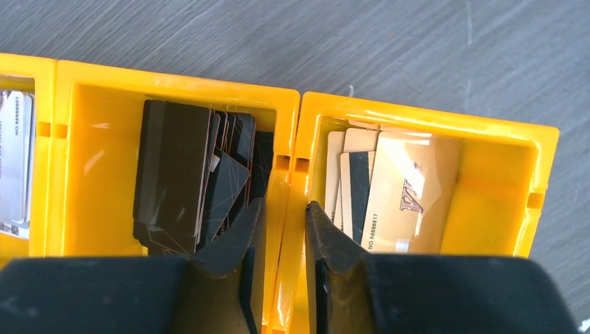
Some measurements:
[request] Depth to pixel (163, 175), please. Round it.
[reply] 17 centimeters
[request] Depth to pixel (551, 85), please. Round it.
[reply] 21 centimeters
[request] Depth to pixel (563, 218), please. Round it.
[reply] 21 centimeters
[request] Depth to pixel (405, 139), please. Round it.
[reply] 19 centimeters
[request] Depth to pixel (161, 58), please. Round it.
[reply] 22 centimeters
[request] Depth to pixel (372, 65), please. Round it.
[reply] 21 centimeters
